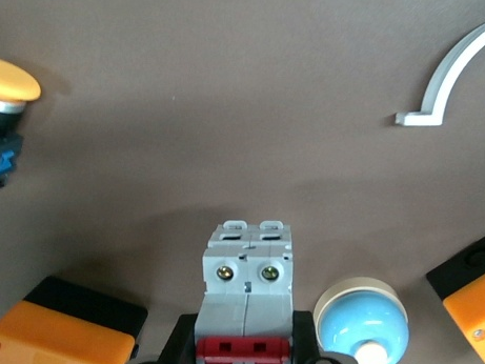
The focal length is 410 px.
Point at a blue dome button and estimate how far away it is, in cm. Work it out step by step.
Position in the image: (362, 322)
Opposite edges: (319, 298), (407, 347)
Apparent size = √((407 - 319)² + (347 - 298)²) = 101 px
Actual size ≈ 6.4 cm
Depth = focal length × actual size / apparent size = 410 × 6.4 / 101 = 26.0 cm
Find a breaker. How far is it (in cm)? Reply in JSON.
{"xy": [244, 290], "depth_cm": 15.8}
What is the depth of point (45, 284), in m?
0.276
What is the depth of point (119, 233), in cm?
27.5
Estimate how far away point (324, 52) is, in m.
0.239
